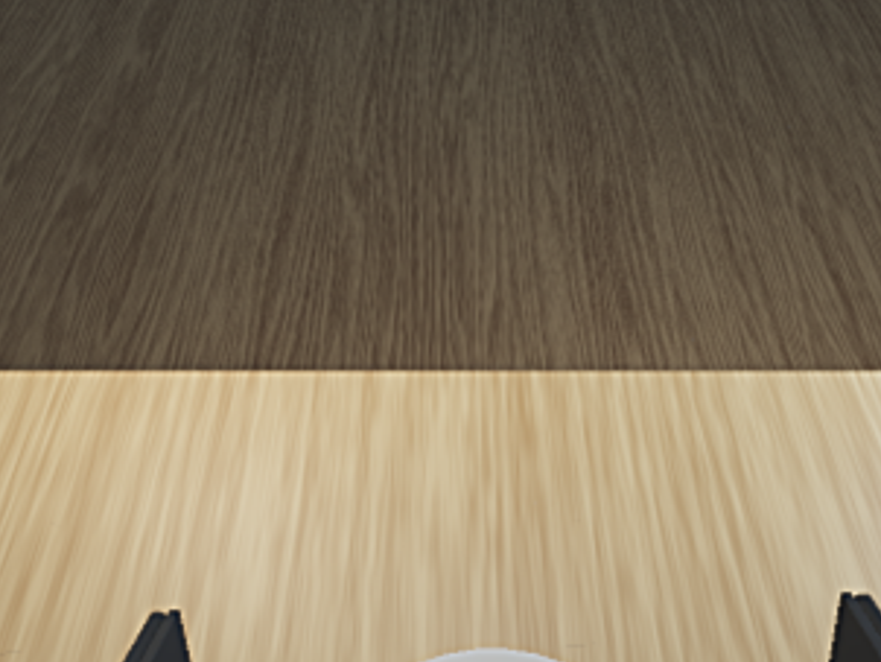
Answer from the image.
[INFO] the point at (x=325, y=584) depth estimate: 441 mm
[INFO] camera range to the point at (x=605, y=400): 523 mm
